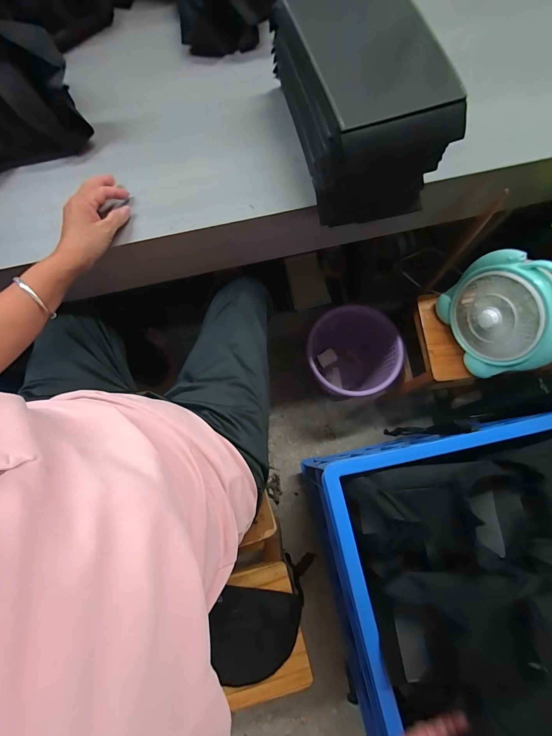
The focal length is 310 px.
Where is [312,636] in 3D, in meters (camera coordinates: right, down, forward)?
(0.110, 0.839, 0.961)

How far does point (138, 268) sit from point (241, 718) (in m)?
1.244

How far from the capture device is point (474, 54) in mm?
581

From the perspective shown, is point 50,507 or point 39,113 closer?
point 50,507

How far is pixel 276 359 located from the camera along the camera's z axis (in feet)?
3.535

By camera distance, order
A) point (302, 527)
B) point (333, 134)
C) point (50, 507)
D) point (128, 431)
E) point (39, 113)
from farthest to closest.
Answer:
point (302, 527), point (39, 113), point (333, 134), point (128, 431), point (50, 507)

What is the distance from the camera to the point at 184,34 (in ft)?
1.782

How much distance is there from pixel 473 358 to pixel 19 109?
3.061ft

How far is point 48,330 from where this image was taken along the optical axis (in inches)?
21.17

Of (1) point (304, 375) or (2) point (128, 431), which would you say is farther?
(1) point (304, 375)

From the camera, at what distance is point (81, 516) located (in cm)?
20.1

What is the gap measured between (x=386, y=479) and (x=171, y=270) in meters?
0.537

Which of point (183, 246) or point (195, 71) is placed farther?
point (195, 71)

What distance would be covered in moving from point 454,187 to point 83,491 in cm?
67.2

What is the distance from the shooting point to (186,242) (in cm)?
50.3

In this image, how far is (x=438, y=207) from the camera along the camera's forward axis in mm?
585

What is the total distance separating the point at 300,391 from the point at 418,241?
59.2 centimetres

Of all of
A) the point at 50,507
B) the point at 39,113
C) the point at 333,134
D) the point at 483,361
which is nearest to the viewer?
the point at 50,507

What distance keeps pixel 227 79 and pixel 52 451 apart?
667 mm

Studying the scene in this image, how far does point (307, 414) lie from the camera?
1134 millimetres

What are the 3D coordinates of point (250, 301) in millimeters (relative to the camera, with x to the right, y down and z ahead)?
(-48, -118, 556)

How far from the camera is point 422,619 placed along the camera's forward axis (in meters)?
0.473

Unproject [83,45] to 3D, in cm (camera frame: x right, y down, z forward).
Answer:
(-34.4, -57.5, 56.0)
